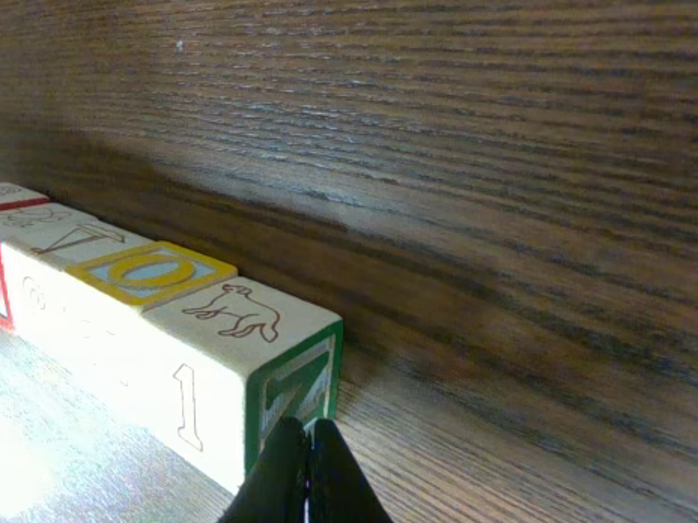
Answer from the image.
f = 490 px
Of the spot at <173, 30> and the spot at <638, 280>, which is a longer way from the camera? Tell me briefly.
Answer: The spot at <173, 30>.
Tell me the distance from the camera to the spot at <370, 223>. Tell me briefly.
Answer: 9.5 cm from the camera.
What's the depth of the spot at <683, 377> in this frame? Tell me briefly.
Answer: Depth: 7.3 cm.
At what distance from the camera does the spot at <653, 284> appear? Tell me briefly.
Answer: 7.2 cm, roughly.
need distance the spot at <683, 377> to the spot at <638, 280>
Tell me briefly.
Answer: It comes to 1.5 cm.
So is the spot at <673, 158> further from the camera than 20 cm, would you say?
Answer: No.
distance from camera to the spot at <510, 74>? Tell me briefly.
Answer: 7.5 cm or so.
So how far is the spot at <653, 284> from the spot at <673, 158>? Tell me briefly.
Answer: I'd say 1.7 cm.
